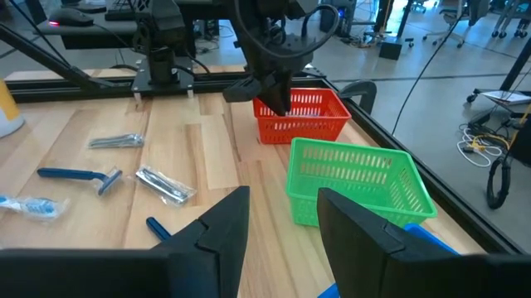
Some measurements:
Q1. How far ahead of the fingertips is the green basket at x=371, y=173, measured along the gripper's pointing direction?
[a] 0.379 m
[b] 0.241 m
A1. b

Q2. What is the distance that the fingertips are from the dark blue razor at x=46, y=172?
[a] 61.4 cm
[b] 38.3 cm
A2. b

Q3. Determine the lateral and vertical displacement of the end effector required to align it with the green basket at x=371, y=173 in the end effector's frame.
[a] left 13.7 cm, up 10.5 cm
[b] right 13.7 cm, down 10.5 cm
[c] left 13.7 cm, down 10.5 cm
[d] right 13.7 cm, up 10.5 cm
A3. b

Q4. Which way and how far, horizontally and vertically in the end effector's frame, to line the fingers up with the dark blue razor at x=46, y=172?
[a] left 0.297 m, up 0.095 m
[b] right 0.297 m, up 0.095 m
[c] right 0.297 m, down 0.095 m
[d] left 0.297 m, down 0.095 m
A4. d

